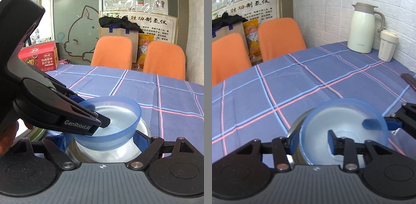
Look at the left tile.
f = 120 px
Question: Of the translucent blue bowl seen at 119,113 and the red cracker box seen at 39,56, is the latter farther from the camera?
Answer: Yes.

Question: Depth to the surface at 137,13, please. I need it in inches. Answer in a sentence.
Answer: The surface at 137,13 lies at roughly 39.7 in from the camera.

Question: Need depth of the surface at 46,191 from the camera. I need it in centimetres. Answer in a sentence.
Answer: In this image, the depth of the surface at 46,191 is roughly 3.4 cm.

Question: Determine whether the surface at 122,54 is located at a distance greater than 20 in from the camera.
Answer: Yes.

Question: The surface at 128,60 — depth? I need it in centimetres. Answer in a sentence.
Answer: In camera coordinates, the surface at 128,60 has a depth of 86.5 cm.

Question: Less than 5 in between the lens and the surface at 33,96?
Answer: Yes.

